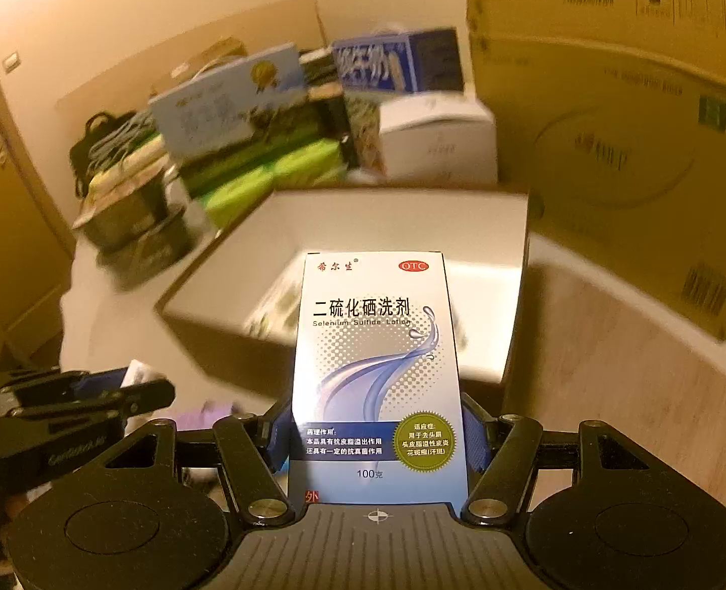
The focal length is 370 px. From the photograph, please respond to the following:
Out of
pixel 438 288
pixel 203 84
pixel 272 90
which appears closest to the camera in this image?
pixel 438 288

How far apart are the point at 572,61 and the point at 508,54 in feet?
0.290

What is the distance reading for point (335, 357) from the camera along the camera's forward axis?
12.7 centimetres

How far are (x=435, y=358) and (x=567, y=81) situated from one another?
1.192ft

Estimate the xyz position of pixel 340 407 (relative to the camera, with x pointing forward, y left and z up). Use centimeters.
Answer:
(11.8, 0.8, -3.6)

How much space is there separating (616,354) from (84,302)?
917 mm

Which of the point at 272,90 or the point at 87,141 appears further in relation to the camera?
the point at 87,141

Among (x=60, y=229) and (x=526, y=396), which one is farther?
(x=60, y=229)

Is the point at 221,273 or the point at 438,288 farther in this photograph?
the point at 221,273

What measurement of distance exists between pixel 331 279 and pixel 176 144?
1.812 ft

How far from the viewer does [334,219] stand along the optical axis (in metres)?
0.492

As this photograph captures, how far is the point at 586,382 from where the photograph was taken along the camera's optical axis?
1.009ft

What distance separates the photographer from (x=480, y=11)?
1.139 ft

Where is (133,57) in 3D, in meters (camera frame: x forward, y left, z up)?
(1.147, 0.983, 1.021)

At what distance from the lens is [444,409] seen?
4.57 inches

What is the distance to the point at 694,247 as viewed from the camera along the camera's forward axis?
27.1 centimetres

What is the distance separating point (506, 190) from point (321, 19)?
69.29 inches

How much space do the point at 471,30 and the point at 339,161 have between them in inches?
13.37

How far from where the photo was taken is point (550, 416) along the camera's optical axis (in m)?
0.294

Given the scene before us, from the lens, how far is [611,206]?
34.8 centimetres

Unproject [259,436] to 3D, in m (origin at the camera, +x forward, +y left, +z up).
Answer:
(0.094, 0.028, -0.038)

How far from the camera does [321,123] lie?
66.0 centimetres

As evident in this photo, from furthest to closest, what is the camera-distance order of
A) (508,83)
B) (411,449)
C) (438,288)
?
(508,83), (438,288), (411,449)
